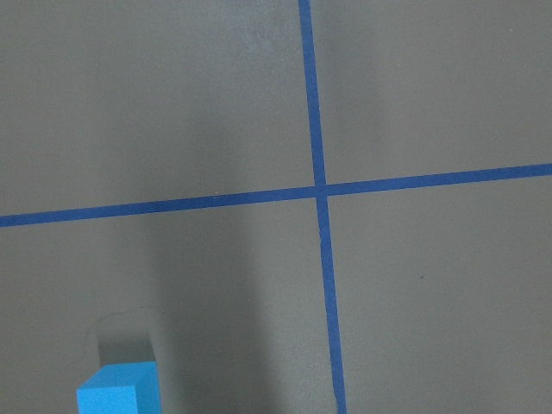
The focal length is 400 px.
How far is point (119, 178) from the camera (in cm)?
37.0
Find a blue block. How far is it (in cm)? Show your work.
Position in the image: (122, 388)
Edges: (78, 388), (158, 388)
Size in the image = 158 − 78 = 80 px
True size ≈ 6.6 cm
Depth = focal length × true size / size in the image = 400 × 6.6 / 80 = 33.0 cm
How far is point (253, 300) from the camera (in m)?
0.368
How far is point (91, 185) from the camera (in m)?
0.371
